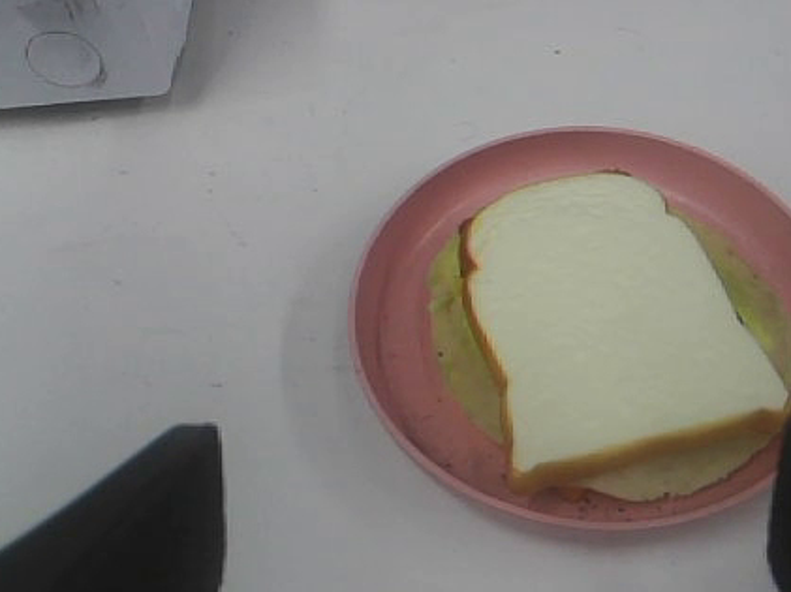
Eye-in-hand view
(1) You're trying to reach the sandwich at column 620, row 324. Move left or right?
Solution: Right
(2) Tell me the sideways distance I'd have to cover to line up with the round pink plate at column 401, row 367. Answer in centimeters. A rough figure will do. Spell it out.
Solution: Four centimetres to the left
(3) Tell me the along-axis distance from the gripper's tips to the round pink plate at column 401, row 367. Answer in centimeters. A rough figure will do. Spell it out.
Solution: Twenty-six centimetres
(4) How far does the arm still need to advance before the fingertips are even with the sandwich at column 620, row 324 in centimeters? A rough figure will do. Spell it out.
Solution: Twenty-three centimetres
